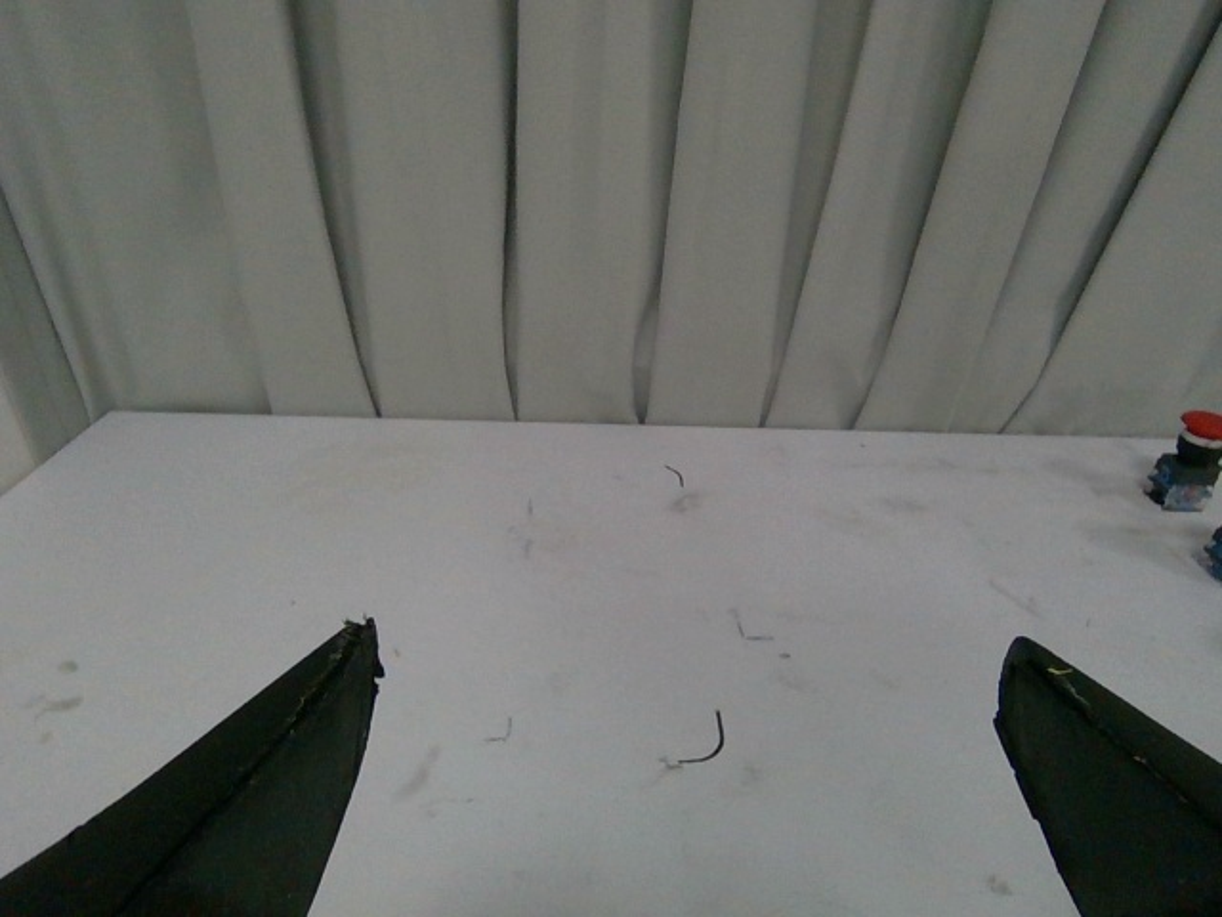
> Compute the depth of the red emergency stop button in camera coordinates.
~0.583 m
